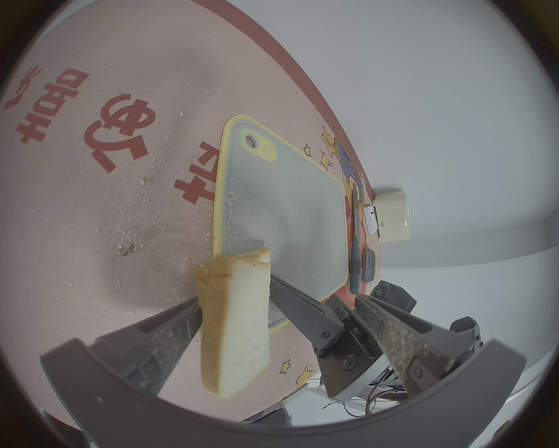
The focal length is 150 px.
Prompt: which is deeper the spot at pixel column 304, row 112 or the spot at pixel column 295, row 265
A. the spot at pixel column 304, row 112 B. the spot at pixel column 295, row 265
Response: A

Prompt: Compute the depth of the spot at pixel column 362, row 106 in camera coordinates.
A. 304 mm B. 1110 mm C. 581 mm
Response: A

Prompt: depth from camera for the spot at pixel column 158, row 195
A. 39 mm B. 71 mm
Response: B

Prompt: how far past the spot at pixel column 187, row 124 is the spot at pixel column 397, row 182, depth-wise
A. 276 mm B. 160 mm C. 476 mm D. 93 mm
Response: C

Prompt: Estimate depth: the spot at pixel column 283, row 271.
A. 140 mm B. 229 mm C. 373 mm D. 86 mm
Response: A

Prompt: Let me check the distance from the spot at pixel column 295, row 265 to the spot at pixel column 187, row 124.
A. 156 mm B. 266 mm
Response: A

